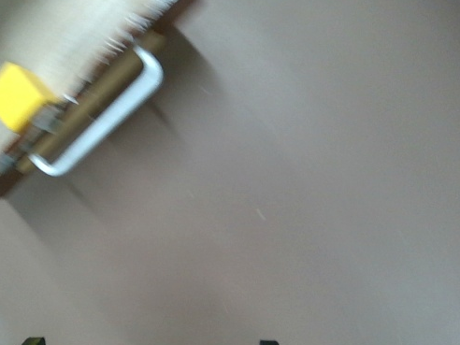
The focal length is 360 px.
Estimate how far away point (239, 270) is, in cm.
52.6
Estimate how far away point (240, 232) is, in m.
0.519
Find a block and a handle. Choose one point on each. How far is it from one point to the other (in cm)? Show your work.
Block: at (17, 95), depth ~ 36.4 cm
Handle: at (104, 122), depth ~ 38.7 cm
Offset across the image ~ 8.7 cm
Depth offset = 38.7 - 36.4 = 2.3 cm
Total distance = sqrt(offset across the image**2 + depth offset**2) = sqrt(8.7**2 + 2.3**2) = 9.0 cm
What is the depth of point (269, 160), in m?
0.501
